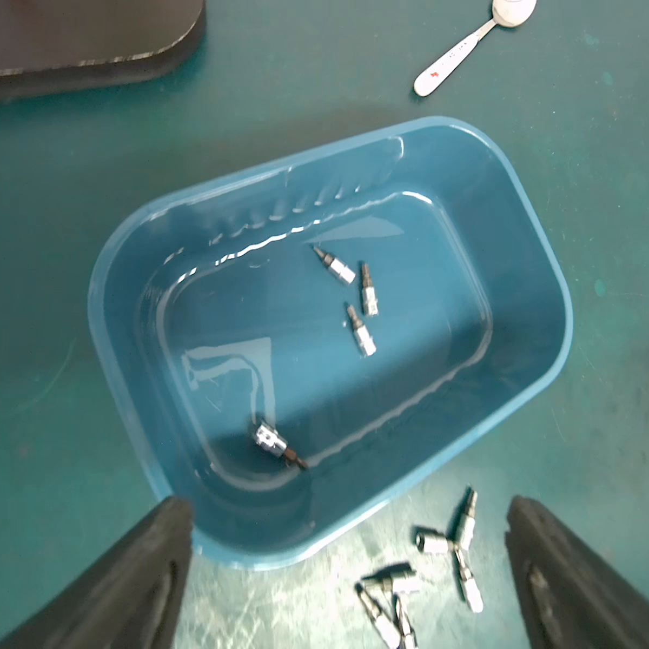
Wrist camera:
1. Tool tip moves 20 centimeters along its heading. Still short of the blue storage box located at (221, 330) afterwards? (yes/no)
no
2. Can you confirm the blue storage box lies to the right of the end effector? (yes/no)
no
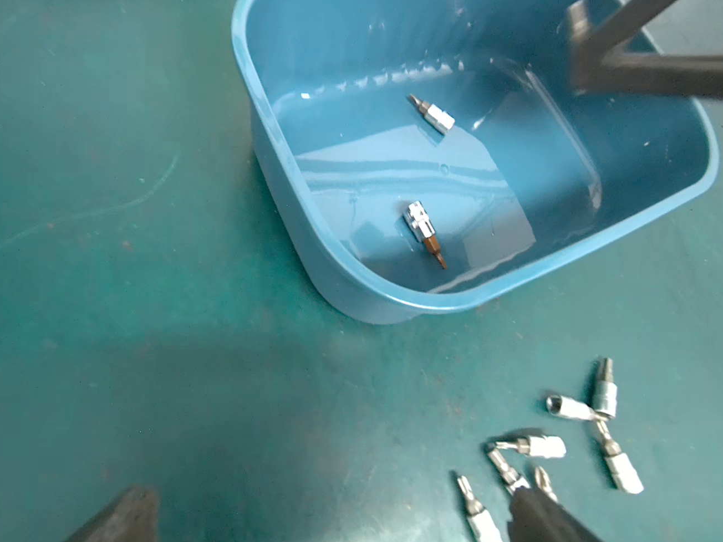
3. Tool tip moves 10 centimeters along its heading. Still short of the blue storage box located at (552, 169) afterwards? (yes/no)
yes
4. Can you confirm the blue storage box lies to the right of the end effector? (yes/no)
yes
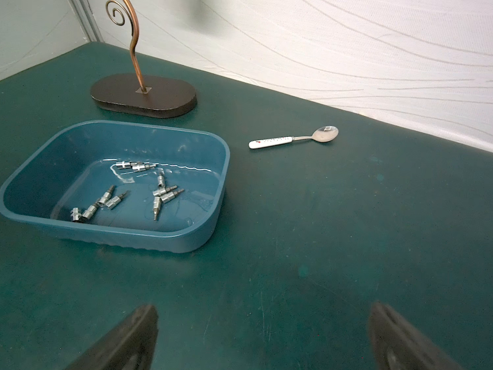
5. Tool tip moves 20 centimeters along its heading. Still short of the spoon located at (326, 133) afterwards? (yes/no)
yes
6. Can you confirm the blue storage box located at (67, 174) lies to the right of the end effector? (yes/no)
no
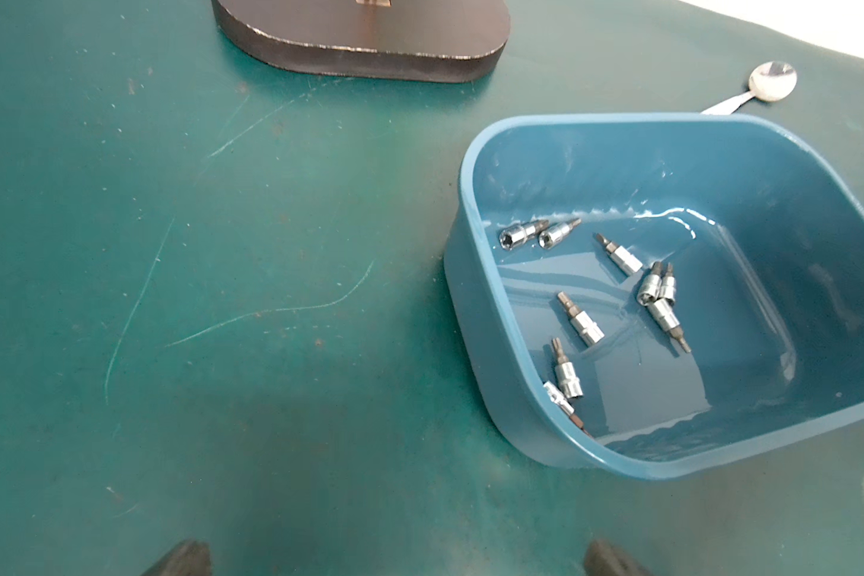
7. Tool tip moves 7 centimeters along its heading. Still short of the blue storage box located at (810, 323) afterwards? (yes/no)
yes
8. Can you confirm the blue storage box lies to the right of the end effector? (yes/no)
yes
